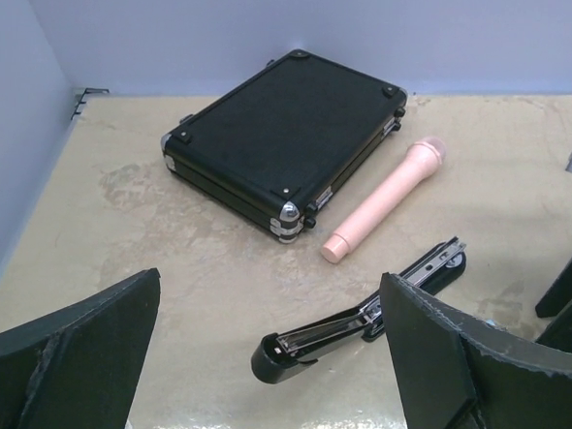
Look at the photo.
Between the point at 14,415 and the point at 270,30, the one lying at greater depth is the point at 270,30.
The camera sees the point at 248,383 at a depth of 34.3 centimetres.
The photo places the point at 116,268 at a depth of 41.8 centimetres.
The photo places the point at 455,246 at a depth of 40.2 centimetres.
The depth of the point at 161,27 is 58.2 centimetres.
The depth of the point at 192,48 is 61.0 centimetres.
Measured in 3D, the distance from the point at 116,268 to the point at 192,48 is 38.1 centimetres.
